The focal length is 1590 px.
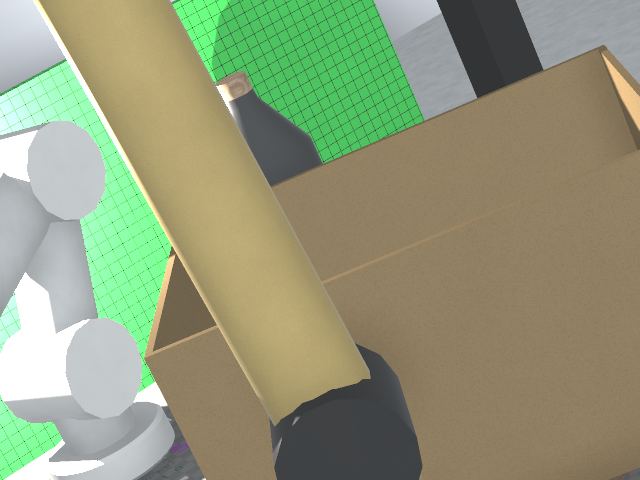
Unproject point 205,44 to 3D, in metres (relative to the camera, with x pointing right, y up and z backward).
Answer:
(-0.124, 0.212, -1.728)

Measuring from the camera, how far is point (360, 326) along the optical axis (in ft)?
3.629

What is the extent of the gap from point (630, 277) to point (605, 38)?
408.8cm

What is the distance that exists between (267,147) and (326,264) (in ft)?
0.378

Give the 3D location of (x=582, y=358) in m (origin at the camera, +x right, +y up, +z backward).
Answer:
(0.184, -0.083, -1.115)

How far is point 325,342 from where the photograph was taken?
3.276 ft

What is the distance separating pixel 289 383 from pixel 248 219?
0.359 ft

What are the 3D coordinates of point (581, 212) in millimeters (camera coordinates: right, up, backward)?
(178, 19, -1081)

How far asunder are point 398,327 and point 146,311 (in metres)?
0.656

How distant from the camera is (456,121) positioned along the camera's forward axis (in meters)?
1.363

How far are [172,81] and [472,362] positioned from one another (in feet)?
1.040

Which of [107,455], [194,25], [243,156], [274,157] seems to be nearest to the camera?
[243,156]

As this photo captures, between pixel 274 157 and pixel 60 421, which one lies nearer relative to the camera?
pixel 274 157

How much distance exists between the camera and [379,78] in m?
1.838

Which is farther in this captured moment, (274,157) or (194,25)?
(194,25)

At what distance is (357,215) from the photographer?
1389 millimetres

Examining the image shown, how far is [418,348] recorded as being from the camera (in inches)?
43.77

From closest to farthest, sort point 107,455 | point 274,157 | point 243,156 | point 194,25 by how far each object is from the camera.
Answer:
point 243,156, point 274,157, point 107,455, point 194,25

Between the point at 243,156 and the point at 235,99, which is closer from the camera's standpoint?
the point at 243,156

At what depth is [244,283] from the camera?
975 millimetres

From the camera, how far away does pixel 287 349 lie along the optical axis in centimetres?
98.9

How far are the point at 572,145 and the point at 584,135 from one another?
0.013 metres

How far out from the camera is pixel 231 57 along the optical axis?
174.5 cm
